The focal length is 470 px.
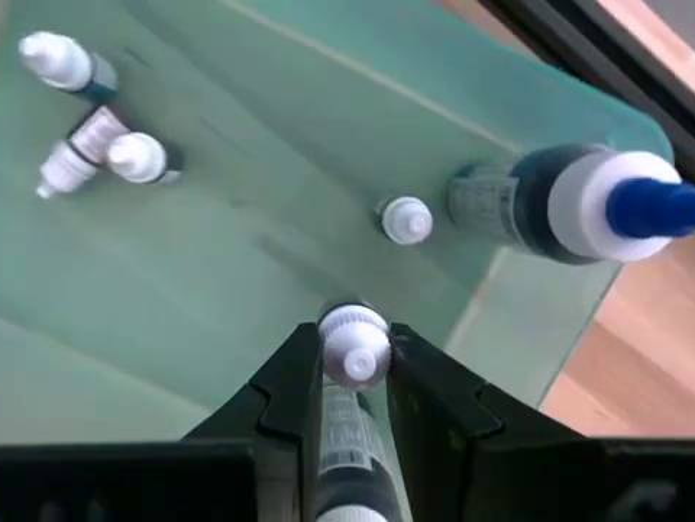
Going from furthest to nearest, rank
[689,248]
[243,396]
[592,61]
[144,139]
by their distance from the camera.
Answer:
[689,248], [592,61], [144,139], [243,396]

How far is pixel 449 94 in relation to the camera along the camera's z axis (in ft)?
0.68

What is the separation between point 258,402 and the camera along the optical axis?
0.07 metres

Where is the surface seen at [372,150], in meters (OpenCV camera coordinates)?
(0.010, -0.049, 0.208)

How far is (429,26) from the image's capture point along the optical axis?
0.663 ft

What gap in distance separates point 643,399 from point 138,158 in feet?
0.83

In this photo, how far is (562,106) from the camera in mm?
210

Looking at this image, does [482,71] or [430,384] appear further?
[482,71]

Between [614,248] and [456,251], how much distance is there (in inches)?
3.95

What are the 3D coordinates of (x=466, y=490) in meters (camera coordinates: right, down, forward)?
(0.015, 0.030, 0.062)

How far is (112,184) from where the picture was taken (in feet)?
0.65

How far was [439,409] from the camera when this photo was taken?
70 millimetres

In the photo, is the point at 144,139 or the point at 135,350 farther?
the point at 135,350

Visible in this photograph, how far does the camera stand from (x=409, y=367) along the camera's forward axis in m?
0.08

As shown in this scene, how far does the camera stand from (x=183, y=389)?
0.709 ft

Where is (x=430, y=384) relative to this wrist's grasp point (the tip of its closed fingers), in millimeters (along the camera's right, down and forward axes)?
(12, 1, -35)

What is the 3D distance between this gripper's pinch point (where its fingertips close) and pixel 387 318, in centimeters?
11.2

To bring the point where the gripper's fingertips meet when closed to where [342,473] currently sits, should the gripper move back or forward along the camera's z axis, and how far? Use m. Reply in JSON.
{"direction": "forward", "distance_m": 0.046}

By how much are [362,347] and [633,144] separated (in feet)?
0.58

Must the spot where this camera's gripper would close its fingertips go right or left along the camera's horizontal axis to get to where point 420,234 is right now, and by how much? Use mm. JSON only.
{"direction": "right", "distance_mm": 24}

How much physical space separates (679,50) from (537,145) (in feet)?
0.23

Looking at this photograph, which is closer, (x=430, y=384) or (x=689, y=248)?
(x=430, y=384)

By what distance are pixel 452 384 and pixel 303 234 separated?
144 mm

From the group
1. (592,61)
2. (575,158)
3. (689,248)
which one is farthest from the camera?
(689,248)

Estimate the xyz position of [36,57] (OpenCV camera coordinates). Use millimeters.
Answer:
(-104, -68, 147)

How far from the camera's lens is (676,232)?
104mm

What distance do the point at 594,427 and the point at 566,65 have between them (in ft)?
0.55
